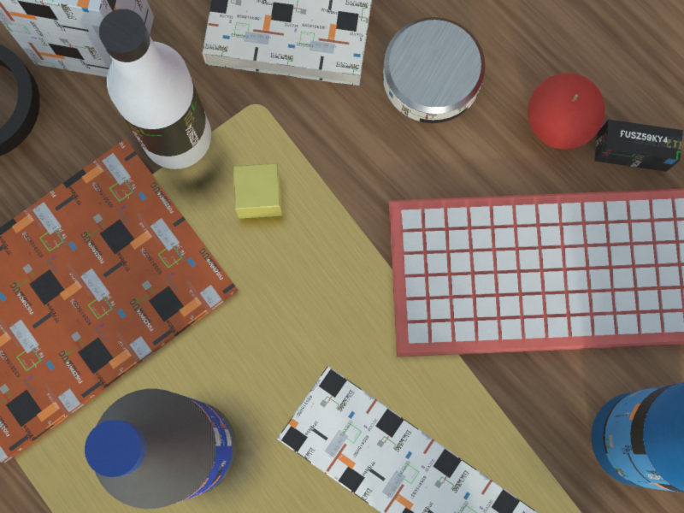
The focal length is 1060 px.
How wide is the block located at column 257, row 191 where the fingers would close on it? 0.037 m.
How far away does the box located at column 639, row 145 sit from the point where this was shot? 0.867 m.
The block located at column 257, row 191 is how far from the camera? 0.860 m.
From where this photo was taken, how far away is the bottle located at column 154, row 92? 0.742 m.
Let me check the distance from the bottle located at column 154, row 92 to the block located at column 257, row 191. 0.148 m.
